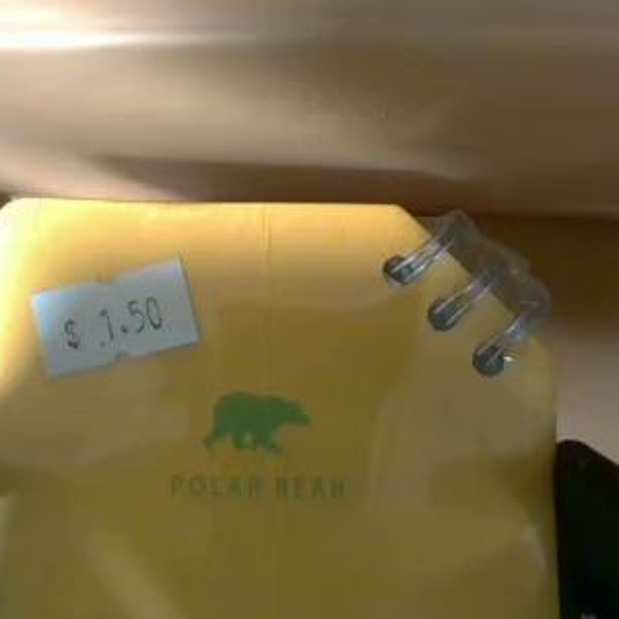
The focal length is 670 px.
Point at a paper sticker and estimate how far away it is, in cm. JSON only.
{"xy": [124, 316], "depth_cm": 8.7}
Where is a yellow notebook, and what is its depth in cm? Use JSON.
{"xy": [258, 465], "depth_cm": 8.2}
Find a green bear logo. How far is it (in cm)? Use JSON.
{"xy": [248, 413], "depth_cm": 8.4}
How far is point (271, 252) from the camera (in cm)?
8.8
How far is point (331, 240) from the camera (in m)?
0.088
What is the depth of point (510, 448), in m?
0.083
